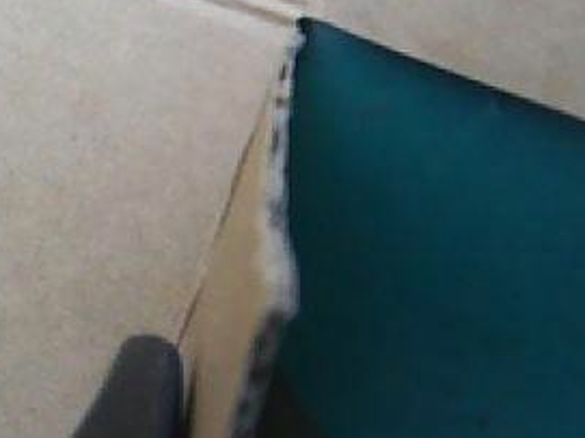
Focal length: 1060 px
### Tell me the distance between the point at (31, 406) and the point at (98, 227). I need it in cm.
3.1

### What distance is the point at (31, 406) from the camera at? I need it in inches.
6.4

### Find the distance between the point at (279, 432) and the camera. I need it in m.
0.097

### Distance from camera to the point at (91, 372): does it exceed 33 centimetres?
no

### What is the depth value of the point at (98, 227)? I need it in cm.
15.4

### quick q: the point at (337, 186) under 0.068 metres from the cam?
no

